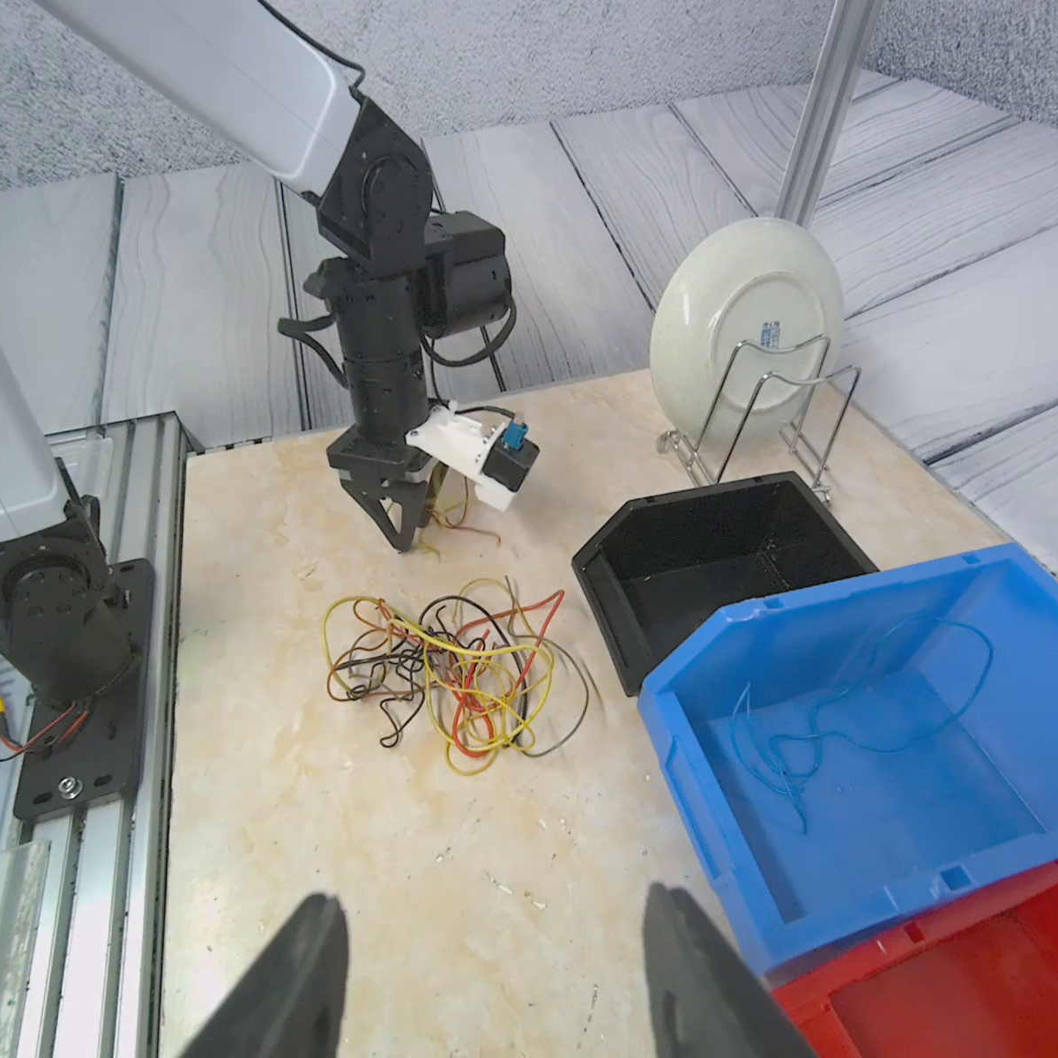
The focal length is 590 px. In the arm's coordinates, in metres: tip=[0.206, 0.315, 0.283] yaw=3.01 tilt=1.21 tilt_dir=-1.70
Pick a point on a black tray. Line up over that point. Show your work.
Black tray: at (689, 553)
Where the gripper would land: below the image
Offset right in the image ≈ 0.149 m
Offset up in the image ≈ 0.304 m
Image right, in the arm's axes = (cos(yaw), sin(yaw)) = (cos(3.01), sin(3.01)) = (-0.991, 0.131)
Image up, in the arm's axes = (-sin(yaw), cos(yaw)) = (-0.131, -0.991)
Move = offset right * image right + offset up * image up = 0.149 * (-0.991, 0.131) + 0.304 * (-0.131, -0.991) = (-0.187, -0.282) m
Target = tip + move = (0.206, 0.315) + (-0.187, -0.282) = (0.019, 0.033) m
Length of the move = sqrt((-0.187)^2 + (-0.282)^2) = 0.338 m
Lined up to begin with (within 0.02 m)? 0.338 >= 0.02, so no
